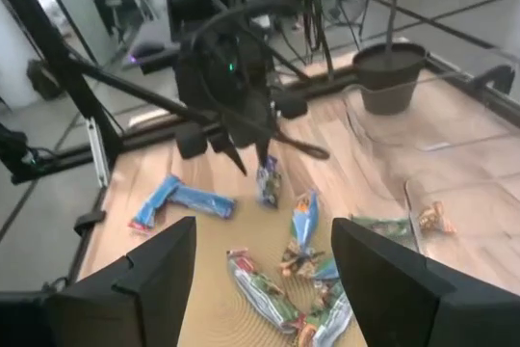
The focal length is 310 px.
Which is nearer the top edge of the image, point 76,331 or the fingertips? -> the fingertips
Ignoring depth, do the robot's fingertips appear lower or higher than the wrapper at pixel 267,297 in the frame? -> higher
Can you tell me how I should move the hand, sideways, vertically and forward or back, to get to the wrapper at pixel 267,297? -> right 2.5 centimetres / down 20.2 centimetres / forward 19.2 centimetres
